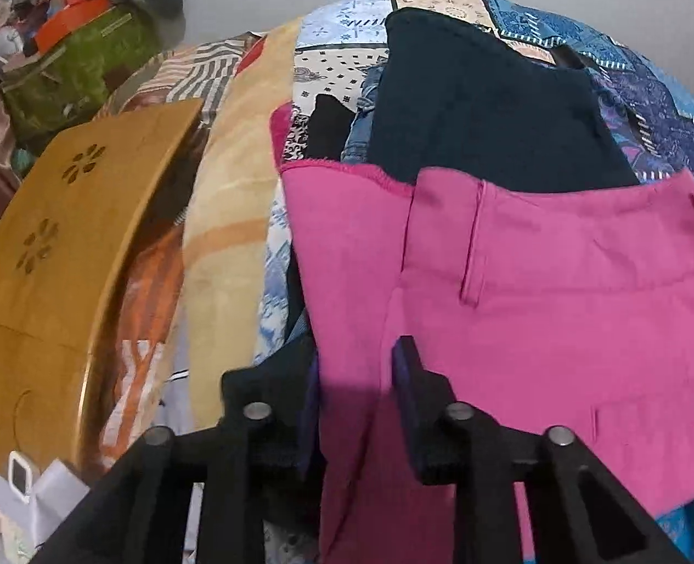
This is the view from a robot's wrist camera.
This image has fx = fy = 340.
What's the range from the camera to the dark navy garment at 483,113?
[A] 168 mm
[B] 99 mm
A
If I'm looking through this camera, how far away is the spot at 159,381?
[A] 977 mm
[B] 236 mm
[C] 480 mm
B
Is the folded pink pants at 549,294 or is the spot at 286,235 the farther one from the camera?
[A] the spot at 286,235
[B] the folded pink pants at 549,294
A
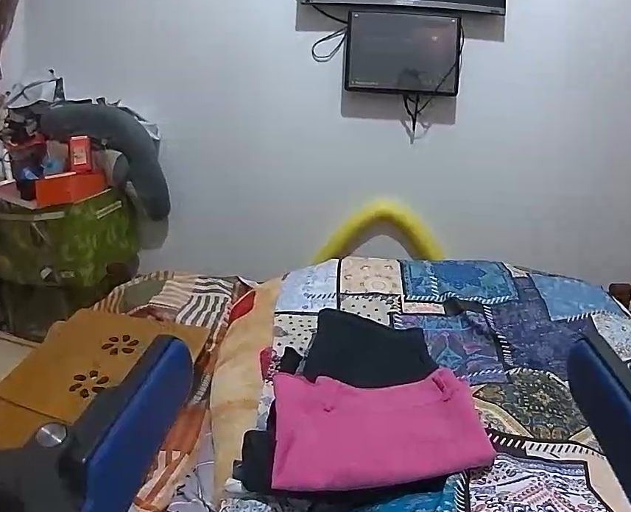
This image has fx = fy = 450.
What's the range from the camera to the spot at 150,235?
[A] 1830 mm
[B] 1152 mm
A
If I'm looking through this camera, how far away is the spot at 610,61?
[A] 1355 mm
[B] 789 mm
A
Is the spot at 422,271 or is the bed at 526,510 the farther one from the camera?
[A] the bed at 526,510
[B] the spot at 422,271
B
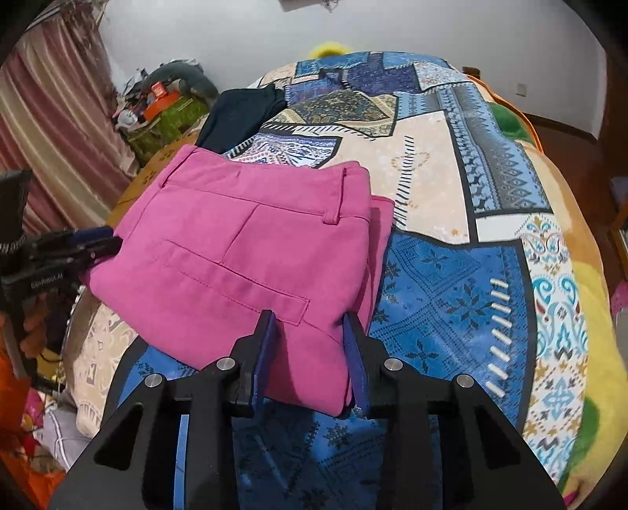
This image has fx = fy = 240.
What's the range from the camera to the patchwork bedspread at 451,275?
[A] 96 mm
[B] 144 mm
B
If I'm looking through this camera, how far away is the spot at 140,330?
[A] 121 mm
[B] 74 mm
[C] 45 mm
A
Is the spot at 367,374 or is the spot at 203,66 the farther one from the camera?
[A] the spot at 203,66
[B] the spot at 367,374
A
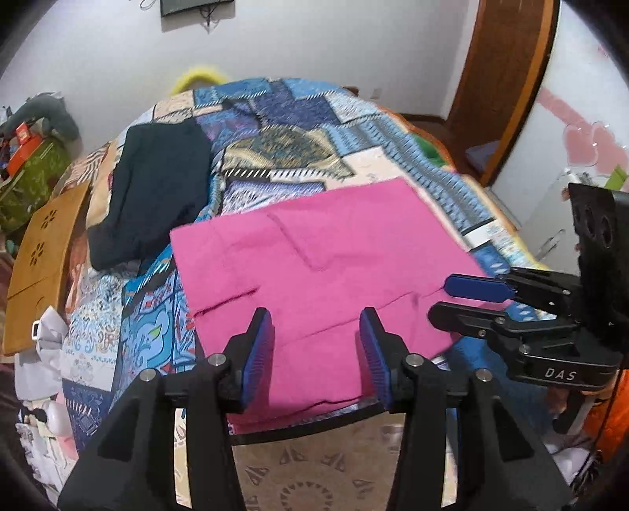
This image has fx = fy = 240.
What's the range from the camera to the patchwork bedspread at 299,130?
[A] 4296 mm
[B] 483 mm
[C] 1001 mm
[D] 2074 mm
B
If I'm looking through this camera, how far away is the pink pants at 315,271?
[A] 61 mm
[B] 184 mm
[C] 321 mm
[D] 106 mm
B
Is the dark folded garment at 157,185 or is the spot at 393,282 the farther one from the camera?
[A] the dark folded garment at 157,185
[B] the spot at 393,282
A
